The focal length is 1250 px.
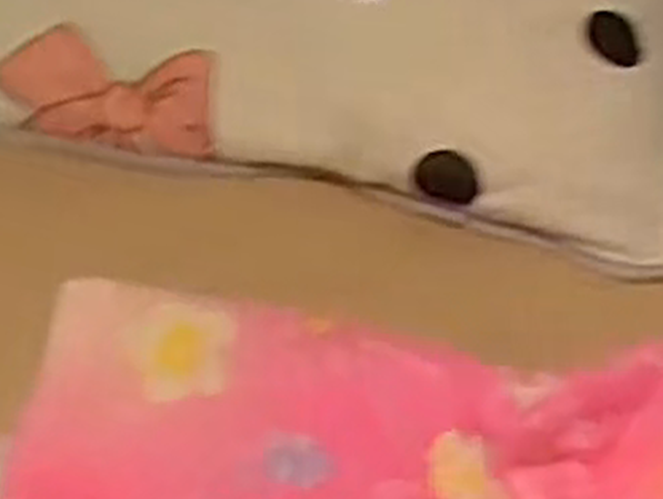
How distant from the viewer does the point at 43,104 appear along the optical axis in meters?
0.99

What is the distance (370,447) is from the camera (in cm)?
67.9

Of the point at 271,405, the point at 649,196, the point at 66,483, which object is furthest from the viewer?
the point at 649,196

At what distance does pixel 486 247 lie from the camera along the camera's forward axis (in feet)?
3.13

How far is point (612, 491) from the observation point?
0.68 m

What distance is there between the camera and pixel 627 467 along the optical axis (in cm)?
67.6

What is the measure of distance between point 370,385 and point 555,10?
420 mm

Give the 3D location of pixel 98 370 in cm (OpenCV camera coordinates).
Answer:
(-12.5, 6.5, 67.7)

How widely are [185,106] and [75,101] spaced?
0.298 feet

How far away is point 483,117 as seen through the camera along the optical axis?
93.8 centimetres

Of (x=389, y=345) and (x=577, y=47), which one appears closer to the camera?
(x=389, y=345)

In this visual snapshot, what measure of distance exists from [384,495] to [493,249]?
1.106ft

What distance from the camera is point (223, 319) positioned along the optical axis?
2.328 feet

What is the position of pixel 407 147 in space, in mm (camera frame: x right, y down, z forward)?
(58, -78, 945)

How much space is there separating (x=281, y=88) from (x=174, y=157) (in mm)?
107

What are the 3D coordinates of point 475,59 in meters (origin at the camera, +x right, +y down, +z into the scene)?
(0.111, -0.146, 0.950)

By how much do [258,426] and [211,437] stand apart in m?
0.03

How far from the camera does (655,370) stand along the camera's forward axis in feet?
2.27

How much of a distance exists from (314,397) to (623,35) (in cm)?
45.8

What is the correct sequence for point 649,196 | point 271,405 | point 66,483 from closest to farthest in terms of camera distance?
point 66,483
point 271,405
point 649,196

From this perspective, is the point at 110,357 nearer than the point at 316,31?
Yes

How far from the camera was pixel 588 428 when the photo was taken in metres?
0.69
